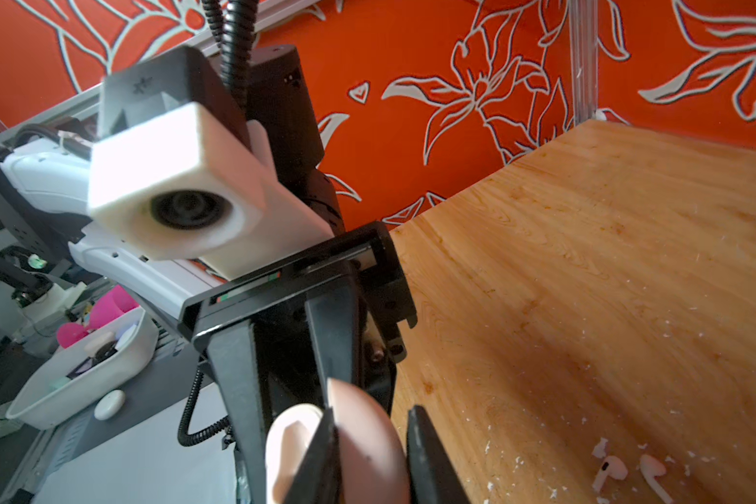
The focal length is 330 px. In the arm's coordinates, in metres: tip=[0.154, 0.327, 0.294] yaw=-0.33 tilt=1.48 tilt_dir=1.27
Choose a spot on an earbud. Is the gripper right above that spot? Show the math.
Earbud: at (611, 470)
Spot straight below the gripper: (378, 425)
Error right in the image ≈ 0.108 m
Error up in the image ≈ 0.088 m (measured parallel to the ground, though from here the point appears below the landing spot)
Image right, in the arm's axes = (cos(yaw), sin(yaw)) = (cos(-0.33), sin(-0.33)) = (0.946, -0.324)
Image up, in the arm's axes = (-sin(yaw), cos(yaw)) = (0.324, 0.946)
Move = error right × image right + error up × image up = 0.108 × (0.946, -0.324) + 0.088 × (0.324, 0.946) = (0.131, 0.048) m
Target = tip + move = (0.154, 0.327) + (0.131, 0.048) = (0.285, 0.375) m
Distance to move = √(0.131² + 0.048²) = 0.140 m
Lined up (within 0.02 m)? 0.140 ≥ 0.02, so no
